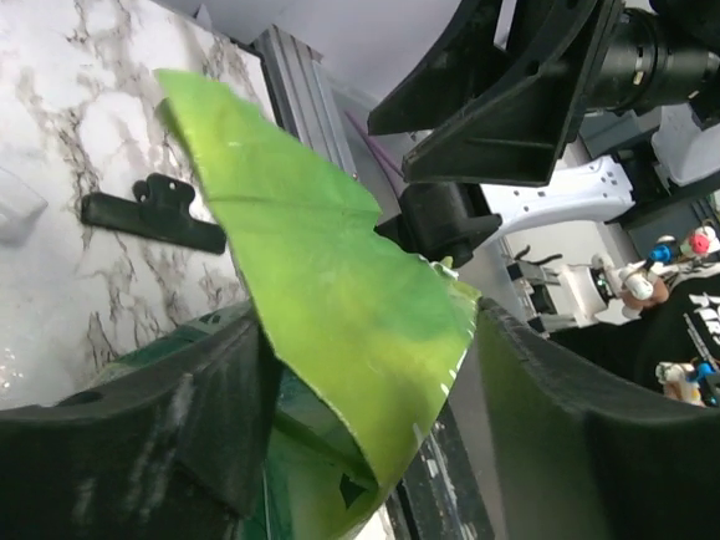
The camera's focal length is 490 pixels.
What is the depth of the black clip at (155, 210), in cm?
34.2
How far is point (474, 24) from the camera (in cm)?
27.9
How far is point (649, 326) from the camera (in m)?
1.001
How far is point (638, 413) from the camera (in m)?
0.064
